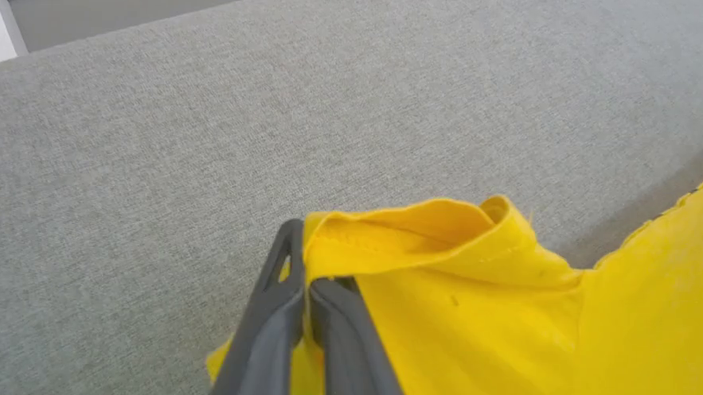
Which of the two, point 513,66 or point 361,171, is further from the camera? Answer: The farther one is point 513,66.
Which of the two, point 208,247 or point 152,68, is further from the camera? Answer: The farther one is point 152,68.
Which of the two, point 115,328 or point 146,75, is further from the camera? Answer: The farther one is point 146,75.
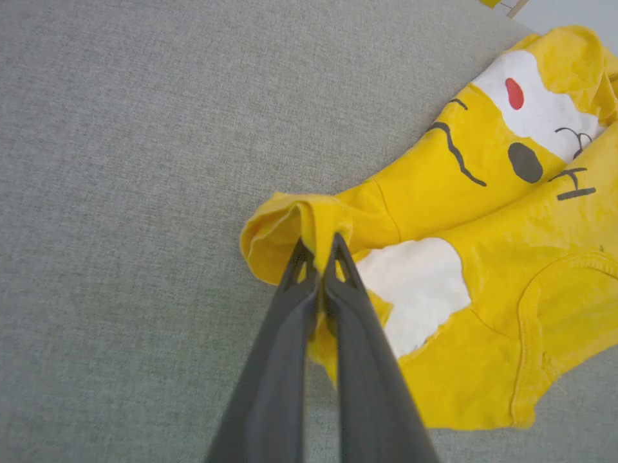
Which of the two, point 134,268 or the garment at pixel 510,257, is further from the camera? Answer: The farther one is the garment at pixel 510,257.
Which of the two, point 423,18 or point 170,318, is further from the camera? Answer: The farther one is point 423,18.
Which of the two, point 480,45 or point 426,99, is further from the camera? Answer: The farther one is point 480,45.
